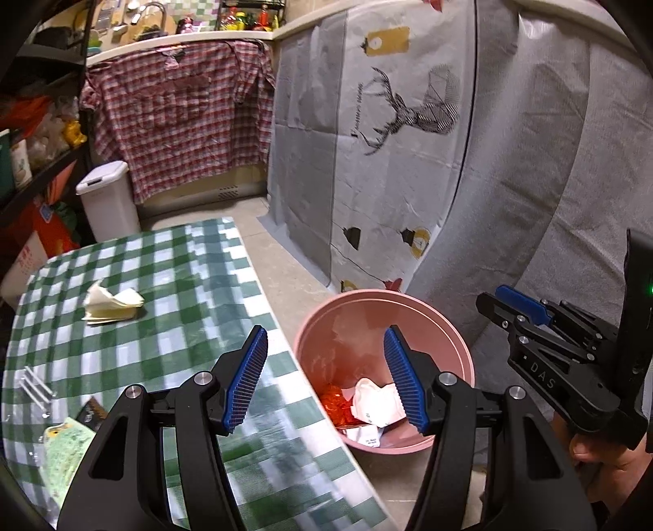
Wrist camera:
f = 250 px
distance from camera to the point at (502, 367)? 12.5 inches
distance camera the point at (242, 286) 12.5 inches
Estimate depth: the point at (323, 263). 30.8 inches
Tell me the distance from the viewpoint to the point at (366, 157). 18.9 inches
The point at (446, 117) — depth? 12.3 inches
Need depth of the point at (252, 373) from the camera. 3.6 inches
